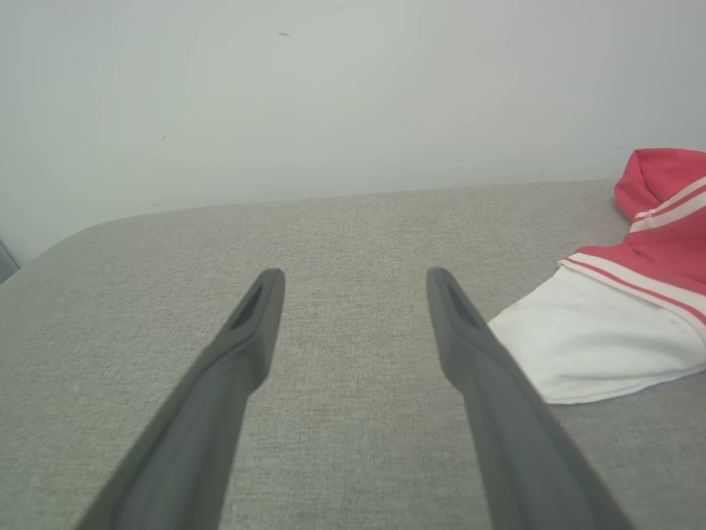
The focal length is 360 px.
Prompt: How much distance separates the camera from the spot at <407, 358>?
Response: about 20.6 centimetres

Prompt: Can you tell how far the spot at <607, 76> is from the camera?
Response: about 46.5 centimetres

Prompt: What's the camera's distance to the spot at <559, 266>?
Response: about 25.5 centimetres

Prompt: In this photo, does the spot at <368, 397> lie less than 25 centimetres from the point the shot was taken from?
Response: yes

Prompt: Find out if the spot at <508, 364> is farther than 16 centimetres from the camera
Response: no

